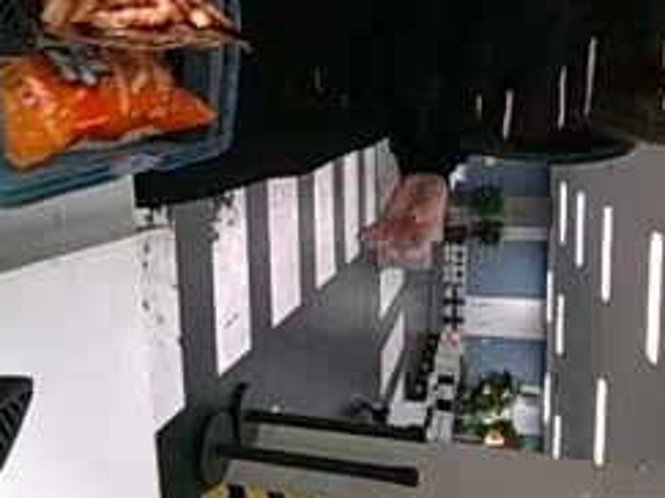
Length of the straight line joining the spot at (x=466, y=17) and the spot at (x=578, y=414), in cm? Around 977 cm, point to point.
I need to know if the spot at (x=466, y=17) is closer than 37 cm to the camera. (yes/no) no
ok so the spot at (x=485, y=482) and the spot at (x=619, y=28), which one is further away from the camera in this shot That would be the spot at (x=485, y=482).
I want to know how far the spot at (x=619, y=28) is from the spot at (x=277, y=236). Measure in cm. 288 cm or so.
hey which is further back, the spot at (x=201, y=217) or the spot at (x=578, y=414) The more distant is the spot at (x=578, y=414).
